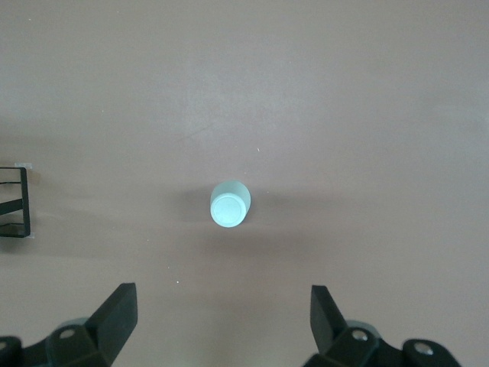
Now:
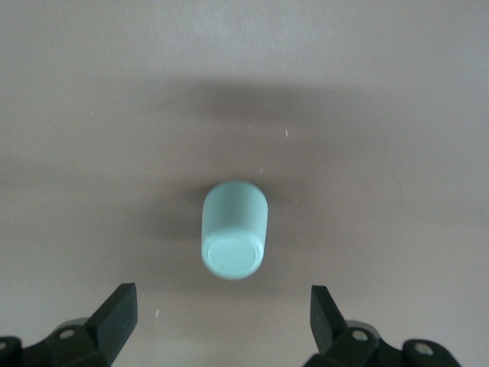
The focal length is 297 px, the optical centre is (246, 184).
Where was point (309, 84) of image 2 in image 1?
[268, 123]
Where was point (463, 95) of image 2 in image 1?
[353, 127]
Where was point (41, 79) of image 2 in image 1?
[124, 123]
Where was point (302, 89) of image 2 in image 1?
[265, 125]
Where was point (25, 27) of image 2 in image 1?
[122, 98]
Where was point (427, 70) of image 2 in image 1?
[331, 114]
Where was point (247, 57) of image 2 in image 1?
[235, 110]
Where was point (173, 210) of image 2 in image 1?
[191, 200]
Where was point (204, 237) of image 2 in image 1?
[211, 201]
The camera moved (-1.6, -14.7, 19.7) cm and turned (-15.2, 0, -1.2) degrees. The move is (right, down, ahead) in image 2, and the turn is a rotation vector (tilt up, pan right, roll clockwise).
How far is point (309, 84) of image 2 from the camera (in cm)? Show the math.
Match in image 1: (268, 123)
Lens distortion: small
Without the rotation = (268, 123) rotated by (15.2, 0, 1.2) degrees = (272, 34)
Disparity in y = 34 − 84 = -50 px
Pixels from centre = 34 − 184 = -150 px
Depth = (focal length × move down − pixels from centre × move ahead) / disparity = (297 × (-14.7) − (-150) × 19.7) / (-50) = (-4365.9 − (-2955)) / (-50) = -1410.9 / (-50) = 28.2 cm
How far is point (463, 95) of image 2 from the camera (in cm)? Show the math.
Match in image 1: (353, 127)
Lens distortion: small
Without the rotation = (353, 127) rotated by (15.2, 0, 1.2) degrees = (365, 41)
Disparity in x = 365 − 463 = -98 px
Pixels from centre = 365 − 246 = 119 px
Depth = (focal length × move right − pixels from centre × move ahead) / disparity = (297 × (-1.6) − 119 × 19.7) / (-98) = (-475.2 − 2344.3) / (-98) = -2819.5 / (-98) = 28.8 cm
